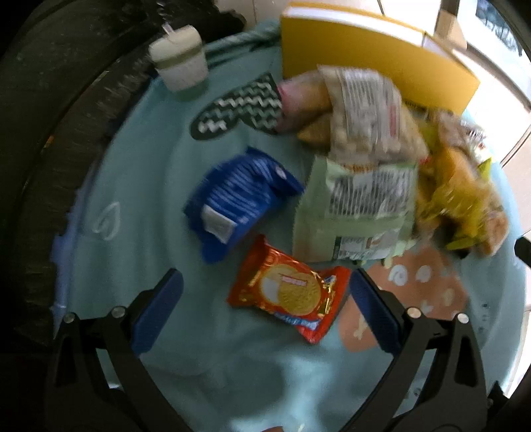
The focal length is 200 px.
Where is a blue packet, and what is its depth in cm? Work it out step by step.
Location: (248, 185)
Edge pixels: (195, 232), (278, 162)
Apparent span = √((278 - 195)² + (232 - 162)²) = 109 px
True span ≈ 8.7 cm
Depth = focal length · true span / apparent span = 200 · 8.7 / 109 = 16.0 cm
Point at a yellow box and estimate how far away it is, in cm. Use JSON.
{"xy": [310, 45], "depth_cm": 19.7}
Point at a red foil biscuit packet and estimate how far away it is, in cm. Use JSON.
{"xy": [277, 284], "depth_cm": 14.0}
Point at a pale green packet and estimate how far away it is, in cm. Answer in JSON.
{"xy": [351, 215], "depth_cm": 13.0}
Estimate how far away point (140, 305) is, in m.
0.067
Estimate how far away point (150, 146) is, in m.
0.240
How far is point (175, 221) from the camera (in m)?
0.193
